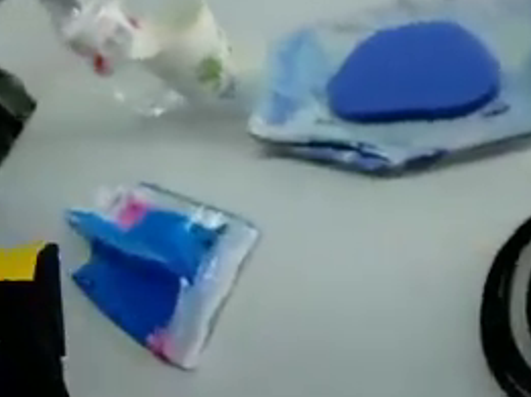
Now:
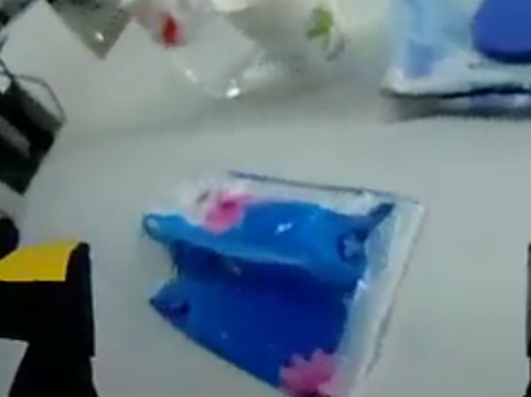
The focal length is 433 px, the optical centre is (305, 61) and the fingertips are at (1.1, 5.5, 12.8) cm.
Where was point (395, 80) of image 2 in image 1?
[255, 125]
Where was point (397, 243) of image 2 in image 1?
[229, 256]
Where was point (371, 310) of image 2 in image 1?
[205, 301]
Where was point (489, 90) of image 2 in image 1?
[325, 144]
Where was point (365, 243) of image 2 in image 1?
[207, 252]
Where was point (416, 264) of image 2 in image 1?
[247, 275]
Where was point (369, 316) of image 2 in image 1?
[203, 305]
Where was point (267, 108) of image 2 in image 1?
[179, 130]
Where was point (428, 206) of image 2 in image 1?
[262, 232]
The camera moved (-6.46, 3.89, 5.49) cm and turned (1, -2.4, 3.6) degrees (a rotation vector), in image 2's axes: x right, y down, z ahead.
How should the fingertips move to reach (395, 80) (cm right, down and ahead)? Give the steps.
Same point in image 1: (255, 125)
Lens distortion: small
Corrected for the turn = (255, 125) rotated by (-1, 2.4, -3.6) degrees = (278, 135)
Parallax in x = 278 - 395 = -117 px
Pixels from centre = 278 - 305 = -27 px
Depth = (focal length * move right - pixels from centre * move ahead) / parallax = (433 * (-6.46) - (-27) * 5.49) / (-117) = (-2797.18 - (-148.23)) / (-117) = -2648.95 / (-117) = 22.6 cm
Right of the camera = (x - centre x) * depth / focal length = (395 - 305) * 22.6 / 433 = 4.7 cm
Down from the camera = (y - centre y) * depth / focal length = (80 - 61) * 22.6 / 433 = 1.0 cm
From the fingertips = (right, down, depth) - fingertips = (4.7, 1.0, 22.6) - (1.1, 5.5, 12.8) = (3.6, -4.5, 9.8) cm
Would the fingertips close on that exact spot? no
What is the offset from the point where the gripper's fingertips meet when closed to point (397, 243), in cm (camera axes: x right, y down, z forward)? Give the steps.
Same point in image 1: (229, 256)
Lens distortion: too large to triangulate
Depth: about 16.7 cm
Right of the camera: about 3.9 cm
Down from the camera: about 7.6 cm
From the fingertips = (right, down, depth) - fingertips = (3.9, 7.6, 16.7) - (1.1, 5.5, 12.8) = (2.8, 2.1, 3.9) cm
Would the fingertips close on that exact spot? no
